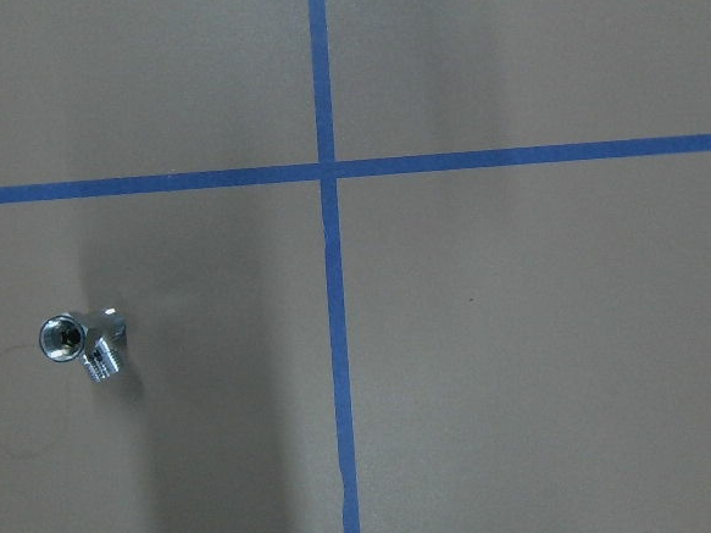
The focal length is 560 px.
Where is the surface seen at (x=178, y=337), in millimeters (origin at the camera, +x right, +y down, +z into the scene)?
(-109, 44, 346)

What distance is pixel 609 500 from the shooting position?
13.84 inches

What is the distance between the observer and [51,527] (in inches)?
13.78

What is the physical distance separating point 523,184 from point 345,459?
0.20 metres

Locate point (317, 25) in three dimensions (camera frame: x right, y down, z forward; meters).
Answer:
(-0.023, -0.146, 0.338)

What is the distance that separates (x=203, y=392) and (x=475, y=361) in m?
0.17

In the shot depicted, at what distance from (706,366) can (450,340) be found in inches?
6.21

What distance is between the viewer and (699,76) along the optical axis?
13.42 inches

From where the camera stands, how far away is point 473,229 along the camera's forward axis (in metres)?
0.34

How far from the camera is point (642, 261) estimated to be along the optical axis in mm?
346

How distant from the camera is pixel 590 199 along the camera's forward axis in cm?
34.4

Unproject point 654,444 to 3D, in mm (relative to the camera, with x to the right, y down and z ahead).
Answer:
(184, 110, 350)

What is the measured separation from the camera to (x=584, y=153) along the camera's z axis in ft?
1.12

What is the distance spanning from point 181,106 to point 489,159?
19.0 centimetres

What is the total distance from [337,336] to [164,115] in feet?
0.56

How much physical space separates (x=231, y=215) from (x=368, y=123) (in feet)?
0.33

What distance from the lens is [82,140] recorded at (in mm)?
340

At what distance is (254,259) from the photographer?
344 millimetres
